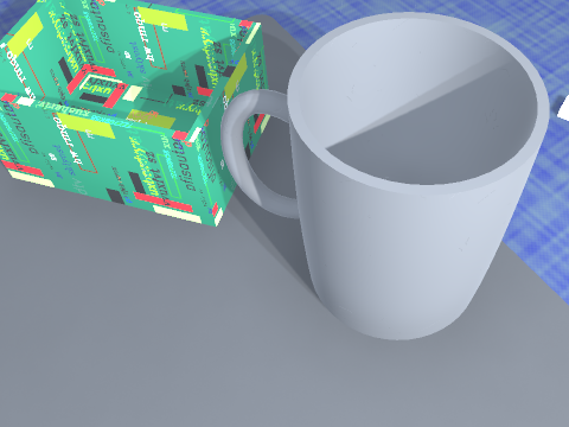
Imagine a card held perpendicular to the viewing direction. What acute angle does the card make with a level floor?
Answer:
~36°
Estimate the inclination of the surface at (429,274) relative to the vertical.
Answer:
~1°
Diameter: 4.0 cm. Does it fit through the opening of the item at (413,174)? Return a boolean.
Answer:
true
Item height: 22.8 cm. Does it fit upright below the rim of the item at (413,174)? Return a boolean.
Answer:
false
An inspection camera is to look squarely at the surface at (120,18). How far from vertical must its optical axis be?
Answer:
~90°
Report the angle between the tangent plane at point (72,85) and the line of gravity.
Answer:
~1°
